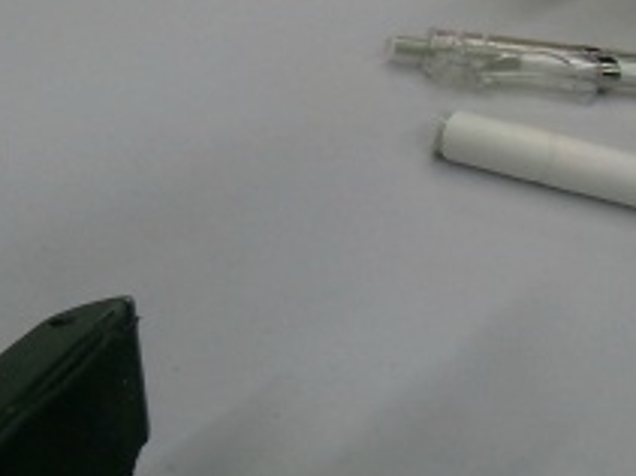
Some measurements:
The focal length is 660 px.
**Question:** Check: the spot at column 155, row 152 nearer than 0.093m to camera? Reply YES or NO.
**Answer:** NO.

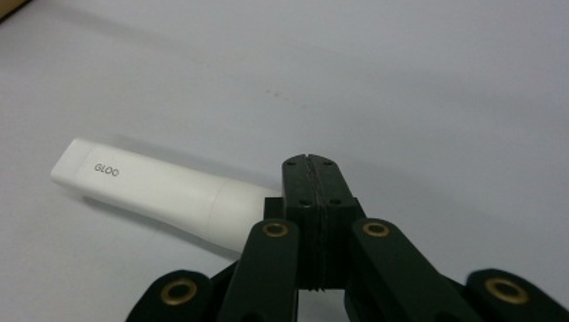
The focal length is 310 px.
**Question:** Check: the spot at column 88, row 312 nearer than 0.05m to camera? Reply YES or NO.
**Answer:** NO.

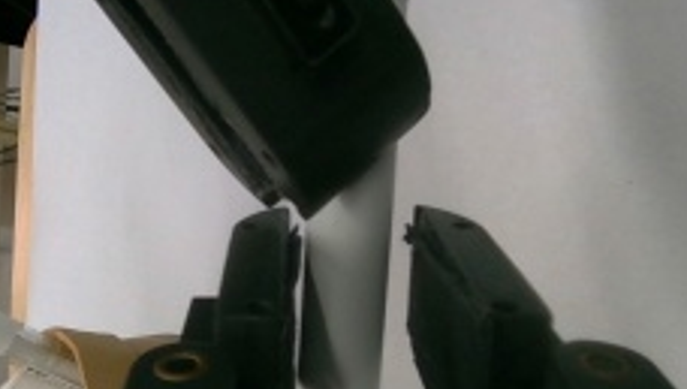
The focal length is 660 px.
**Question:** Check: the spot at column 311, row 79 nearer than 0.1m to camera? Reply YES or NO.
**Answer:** YES.

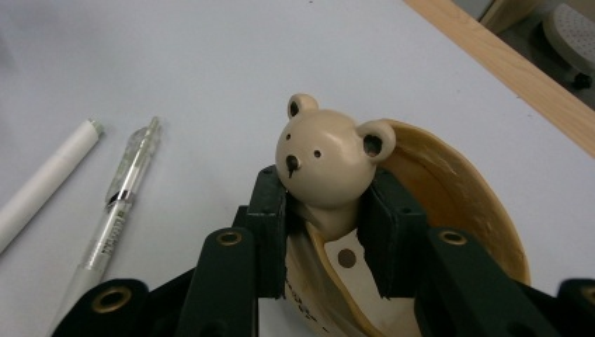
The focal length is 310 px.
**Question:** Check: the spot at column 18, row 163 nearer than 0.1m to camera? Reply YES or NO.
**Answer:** NO.

